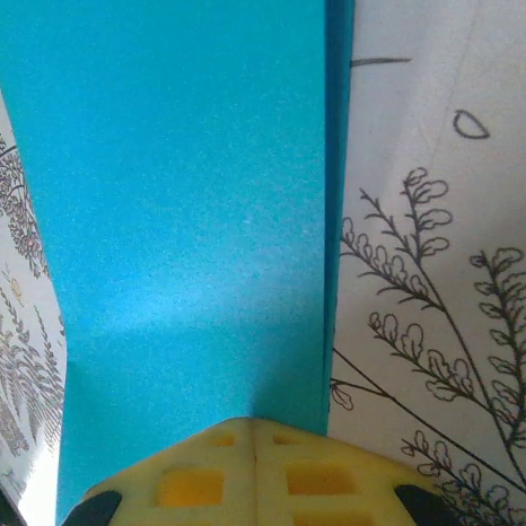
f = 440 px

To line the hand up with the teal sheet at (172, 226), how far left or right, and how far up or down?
Left 1.6 cm and up 4.4 cm.

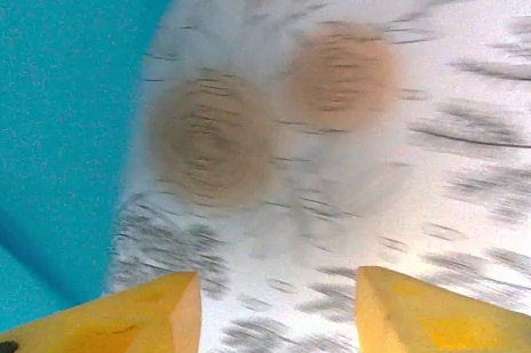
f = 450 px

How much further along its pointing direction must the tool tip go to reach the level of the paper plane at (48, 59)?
7.1 cm.

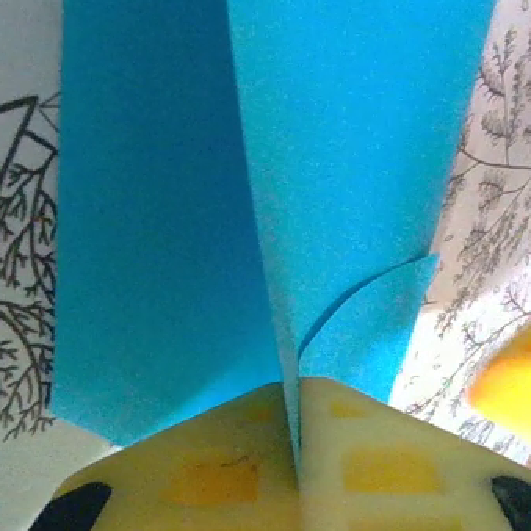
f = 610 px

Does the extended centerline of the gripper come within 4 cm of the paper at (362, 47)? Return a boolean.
False

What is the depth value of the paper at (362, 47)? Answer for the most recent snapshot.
10.0 cm.

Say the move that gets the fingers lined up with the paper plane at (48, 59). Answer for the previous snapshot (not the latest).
Left 7.5 cm and up 2.9 cm.

